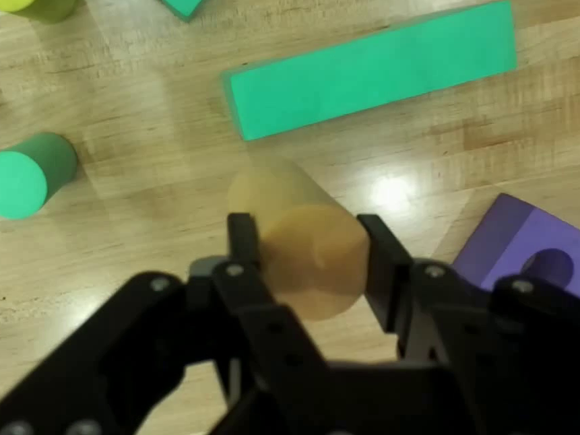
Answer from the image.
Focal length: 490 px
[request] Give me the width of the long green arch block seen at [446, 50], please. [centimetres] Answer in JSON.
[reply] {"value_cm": 3.6}
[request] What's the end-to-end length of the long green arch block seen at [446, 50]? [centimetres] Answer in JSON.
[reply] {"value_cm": 15.4}
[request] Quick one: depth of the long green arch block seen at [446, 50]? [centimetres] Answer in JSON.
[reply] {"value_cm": 25.9}
